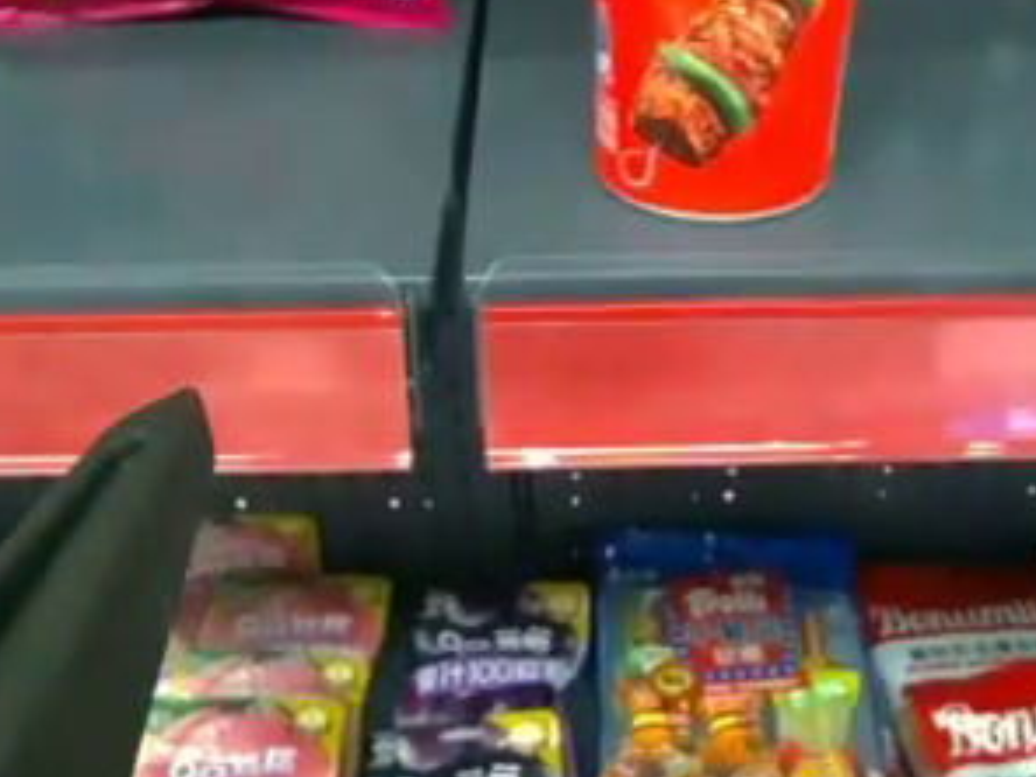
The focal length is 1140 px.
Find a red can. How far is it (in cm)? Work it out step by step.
Position in the image: (726, 15)
Opposite edges: (603, 29), (848, 29)
Size in the image = 848 - 603 = 245 px
Actual size ~ 5.8 cm
Distance from the camera = focal length * actual size / size in the image = 1140 * 5.8 / 245 = 27.0 cm
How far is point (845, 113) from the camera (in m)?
0.329
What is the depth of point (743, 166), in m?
0.281
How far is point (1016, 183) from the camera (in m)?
0.292
